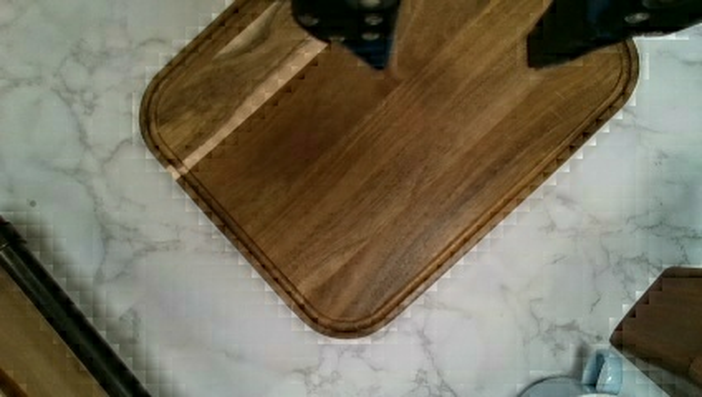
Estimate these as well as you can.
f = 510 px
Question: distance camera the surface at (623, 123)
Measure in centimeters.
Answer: 46.4

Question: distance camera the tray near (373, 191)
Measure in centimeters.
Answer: 45.8

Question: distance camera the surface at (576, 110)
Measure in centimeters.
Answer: 46.0

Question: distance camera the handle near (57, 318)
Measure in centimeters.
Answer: 38.0

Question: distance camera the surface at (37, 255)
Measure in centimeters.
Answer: 47.6

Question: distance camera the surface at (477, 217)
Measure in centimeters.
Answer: 45.3

